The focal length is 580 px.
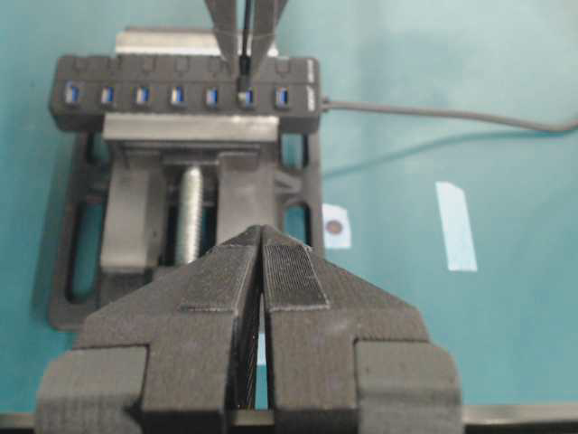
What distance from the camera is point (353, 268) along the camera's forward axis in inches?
14.07

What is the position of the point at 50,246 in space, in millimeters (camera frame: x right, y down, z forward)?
(-141, 20, 353)

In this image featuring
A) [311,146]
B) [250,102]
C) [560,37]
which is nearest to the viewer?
[250,102]

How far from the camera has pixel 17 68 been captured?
0.413 meters

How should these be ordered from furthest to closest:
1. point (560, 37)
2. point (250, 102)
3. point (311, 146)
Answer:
point (560, 37)
point (311, 146)
point (250, 102)

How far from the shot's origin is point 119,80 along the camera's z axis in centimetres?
34.0

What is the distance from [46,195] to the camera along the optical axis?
14.50 inches

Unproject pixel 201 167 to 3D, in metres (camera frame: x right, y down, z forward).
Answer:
(-0.045, -0.027, 0.339)

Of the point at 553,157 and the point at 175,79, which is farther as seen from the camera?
the point at 553,157

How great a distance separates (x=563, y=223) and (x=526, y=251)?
0.117 ft

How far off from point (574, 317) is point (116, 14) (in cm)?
38.7

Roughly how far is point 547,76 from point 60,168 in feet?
1.189

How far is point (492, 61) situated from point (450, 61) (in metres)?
0.034

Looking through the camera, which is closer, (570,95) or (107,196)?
(107,196)

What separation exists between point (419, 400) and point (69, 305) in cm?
28.8

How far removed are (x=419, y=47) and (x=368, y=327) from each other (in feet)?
1.305

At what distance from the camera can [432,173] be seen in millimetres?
392

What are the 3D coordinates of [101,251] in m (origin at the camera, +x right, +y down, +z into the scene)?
(-0.099, 0.021, 0.320)

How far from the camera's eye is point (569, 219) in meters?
0.382

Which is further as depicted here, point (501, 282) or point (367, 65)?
point (367, 65)

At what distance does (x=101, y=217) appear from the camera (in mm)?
363

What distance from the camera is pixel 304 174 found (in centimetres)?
37.5

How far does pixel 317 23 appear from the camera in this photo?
44.8 centimetres
